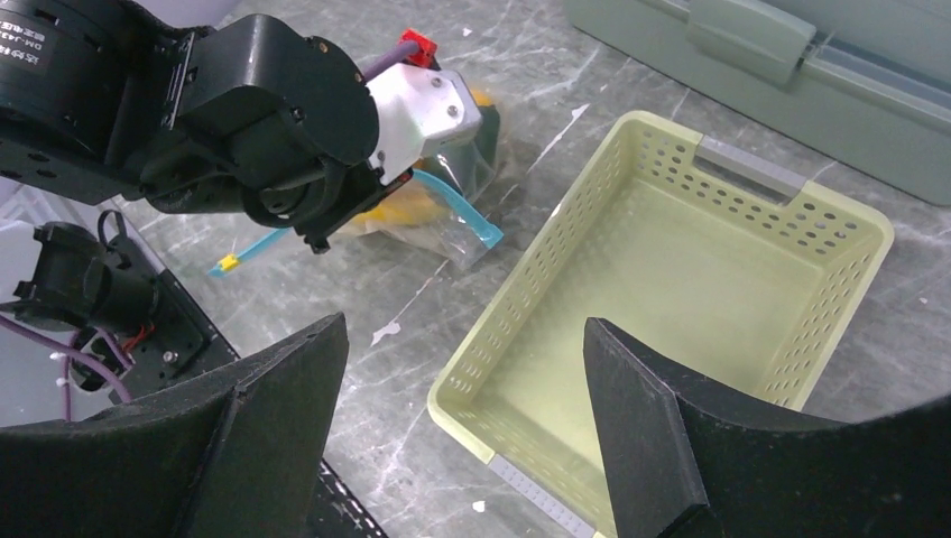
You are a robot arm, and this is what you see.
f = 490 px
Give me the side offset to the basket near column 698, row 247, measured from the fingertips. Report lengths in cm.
right by 20 cm
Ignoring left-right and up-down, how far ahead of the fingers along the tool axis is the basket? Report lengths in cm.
21 cm
